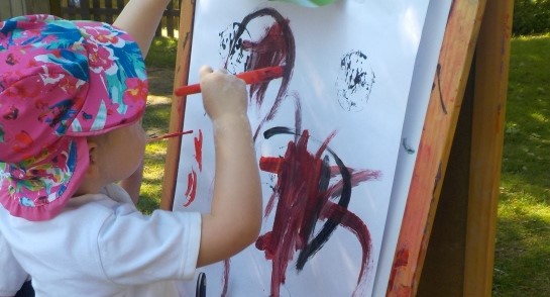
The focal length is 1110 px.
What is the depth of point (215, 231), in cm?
126.6
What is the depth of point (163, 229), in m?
1.273
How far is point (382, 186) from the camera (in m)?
1.397
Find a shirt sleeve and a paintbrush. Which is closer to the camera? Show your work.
Shirt sleeve: pixel (148, 245), depth ≈ 125.9 cm
Paintbrush: pixel (242, 76), depth ≈ 144.0 cm
Comparison: 125.9 < 144.0
Closer to the camera: shirt sleeve
